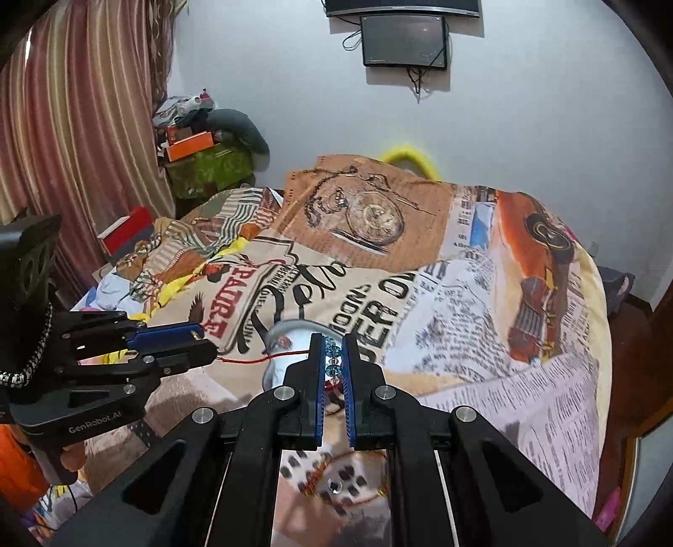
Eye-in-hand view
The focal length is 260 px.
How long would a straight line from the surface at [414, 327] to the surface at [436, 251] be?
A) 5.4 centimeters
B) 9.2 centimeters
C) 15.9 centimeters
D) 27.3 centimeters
D
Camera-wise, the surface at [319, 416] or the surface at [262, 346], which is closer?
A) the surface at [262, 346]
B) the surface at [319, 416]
B
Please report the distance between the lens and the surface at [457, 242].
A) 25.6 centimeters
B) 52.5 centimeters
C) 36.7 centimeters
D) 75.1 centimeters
B
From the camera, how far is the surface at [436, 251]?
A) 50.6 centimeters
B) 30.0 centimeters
A
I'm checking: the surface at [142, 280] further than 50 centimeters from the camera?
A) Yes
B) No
A
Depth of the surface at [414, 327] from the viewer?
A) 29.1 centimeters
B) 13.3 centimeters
A
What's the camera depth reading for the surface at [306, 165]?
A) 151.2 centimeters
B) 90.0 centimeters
A
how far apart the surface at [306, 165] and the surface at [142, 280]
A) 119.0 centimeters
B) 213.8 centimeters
A
